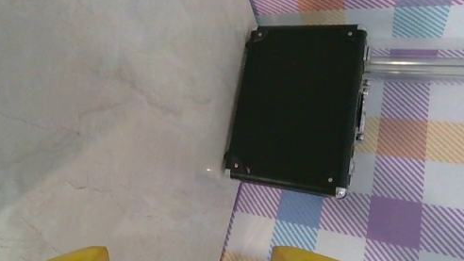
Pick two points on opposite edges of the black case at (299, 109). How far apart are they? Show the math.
Real size ≈ 29.4 cm
Edges: (285, 187), (315, 26)
Apparent size = √((315 - 285)² + (187 - 26)²) = 164 px
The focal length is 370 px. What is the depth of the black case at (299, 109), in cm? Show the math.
Distance = focal length · real size / apparent size = 370 · 29.4 / 164 = 66.3 cm
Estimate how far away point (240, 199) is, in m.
0.84
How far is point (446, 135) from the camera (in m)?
0.73
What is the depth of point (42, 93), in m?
0.31
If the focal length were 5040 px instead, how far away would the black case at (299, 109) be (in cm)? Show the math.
Distance = focal length · real size / apparent size = 5040 · 29.4 / 164 = 903.5 cm
